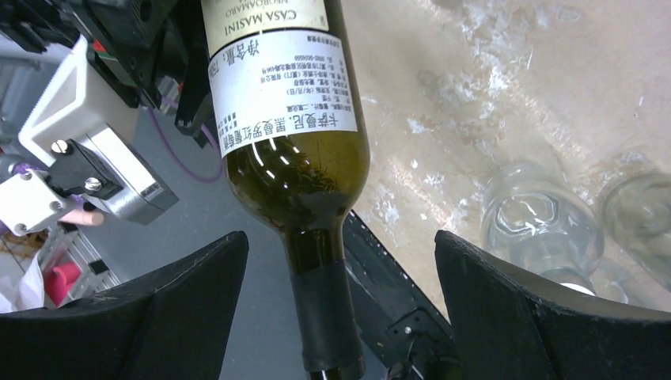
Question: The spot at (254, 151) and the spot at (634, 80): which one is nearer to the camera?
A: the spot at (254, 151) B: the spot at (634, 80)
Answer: A

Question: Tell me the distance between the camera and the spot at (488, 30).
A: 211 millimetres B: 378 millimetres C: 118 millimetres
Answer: B

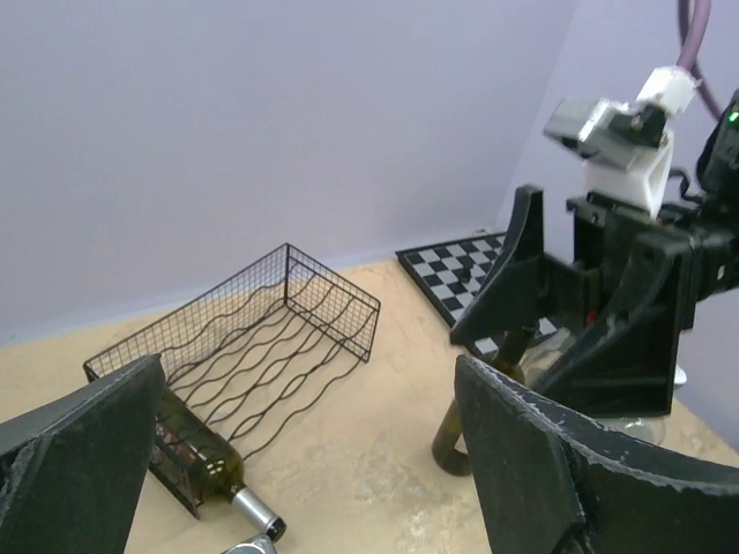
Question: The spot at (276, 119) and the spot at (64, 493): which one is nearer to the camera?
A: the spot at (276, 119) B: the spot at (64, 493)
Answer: B

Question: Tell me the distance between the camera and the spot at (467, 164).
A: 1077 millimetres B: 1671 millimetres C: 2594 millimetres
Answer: A

